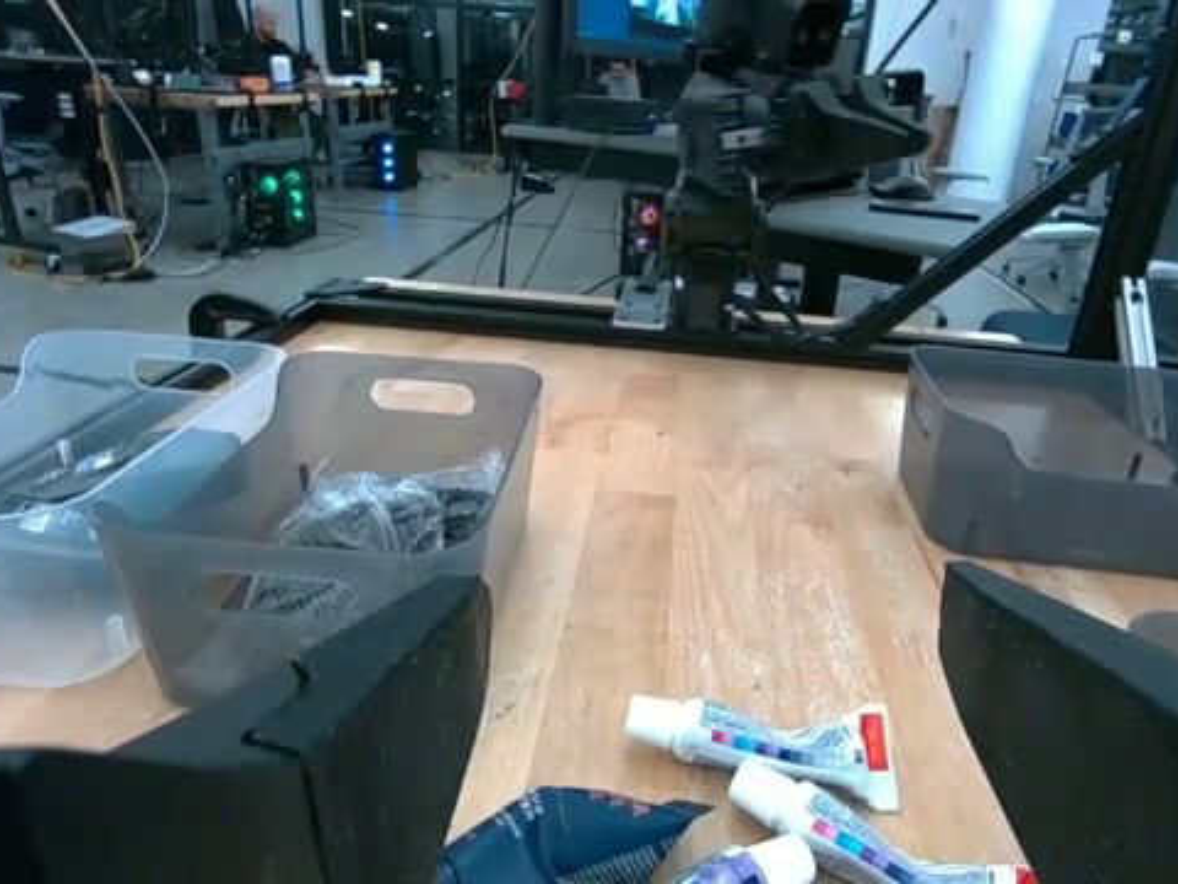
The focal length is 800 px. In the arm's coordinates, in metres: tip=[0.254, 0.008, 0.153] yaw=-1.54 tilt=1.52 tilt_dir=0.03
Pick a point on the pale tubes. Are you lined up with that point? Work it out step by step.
Pale tubes: at (762, 735)
Where the gripper would land if it went straight down: below the picture
Gap right in the picture: about 0.043 m
Gap up in the picture: about 0.140 m
Picture right, in the arm's axes = (cos(yaw), sin(yaw)) = (cos(-1.54), sin(-1.54)) = (0.031, -1.000)
Picture up, in the arm's axes = (-sin(yaw), cos(yaw)) = (1.000, 0.031)
Move = gap right * picture right + gap up * picture up = 0.043 * (0.031, -1.000) + 0.140 * (1.000, 0.031) = (0.141, -0.039) m
Target = tip + move = (0.254, 0.008) + (0.141, -0.039) = (0.395, -0.031) m
Distance to move = sqrt(0.141^2 + (-0.039)^2) = 0.146 m
Lined up (within 0.02 m)? 0.146 >= 0.02, so no
